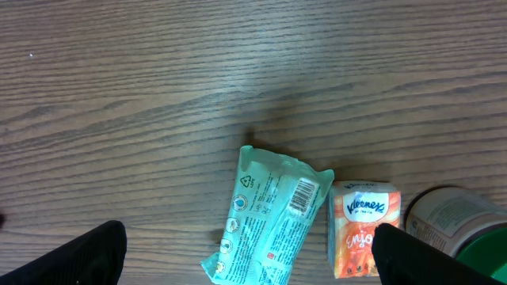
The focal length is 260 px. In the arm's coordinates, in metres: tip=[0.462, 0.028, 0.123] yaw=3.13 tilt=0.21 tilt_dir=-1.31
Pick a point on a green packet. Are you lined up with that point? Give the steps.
Green packet: at (280, 188)
Spot straight below the gripper: (260, 153)
Error right in the picture ~ 0.017 m
Error up in the picture ~ -0.027 m
Picture right, in the arm's axes = (cos(yaw), sin(yaw)) = (cos(3.13), sin(3.13)) = (-1.000, 0.012)
Picture up, in the arm's axes = (-sin(yaw), cos(yaw)) = (-0.012, -1.000)
Move = error right * picture right + error up * picture up = 0.017 * (-1.000, 0.012) + (-0.027) * (-0.012, -1.000) = (-0.017, 0.027) m
New position = tip + move = (0.462, 0.028) + (-0.017, 0.027) = (0.445, 0.055) m
Length of the move = sqrt((-0.017)**2 + 0.027**2) = 0.032 m
Lined up (within 0.02 m)? 0.032 >= 0.02, so no
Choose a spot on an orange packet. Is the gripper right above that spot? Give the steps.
Orange packet: at (365, 202)
Spot straight below the gripper: (260, 153)
Error right in the picture ~ 0.081 m
Error up in the picture ~ -0.033 m
Picture right, in the arm's axes = (cos(yaw), sin(yaw)) = (cos(3.13), sin(3.13)) = (-1.000, 0.012)
Picture up, in the arm's axes = (-sin(yaw), cos(yaw)) = (-0.012, -1.000)
Move = error right * picture right + error up * picture up = 0.081 * (-1.000, 0.012) + (-0.033) * (-0.012, -1.000) = (-0.081, 0.034) m
New position = tip + move = (0.462, 0.028) + (-0.081, 0.034) = (0.381, 0.062) m
Length of the move = sqrt((-0.081)**2 + 0.034**2) = 0.088 m
Lined up (within 0.02 m)? 0.088 >= 0.02, so no
